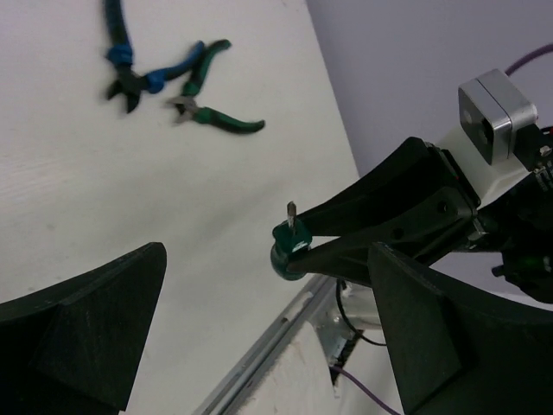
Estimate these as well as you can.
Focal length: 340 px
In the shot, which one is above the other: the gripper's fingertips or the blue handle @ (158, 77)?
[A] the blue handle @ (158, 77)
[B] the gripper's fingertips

[A] the blue handle @ (158, 77)

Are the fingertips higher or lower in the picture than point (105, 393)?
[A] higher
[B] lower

[A] higher

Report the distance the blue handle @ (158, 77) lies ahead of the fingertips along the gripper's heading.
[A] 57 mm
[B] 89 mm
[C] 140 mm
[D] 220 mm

[D] 220 mm

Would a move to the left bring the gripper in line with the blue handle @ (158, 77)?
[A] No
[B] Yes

[B] Yes

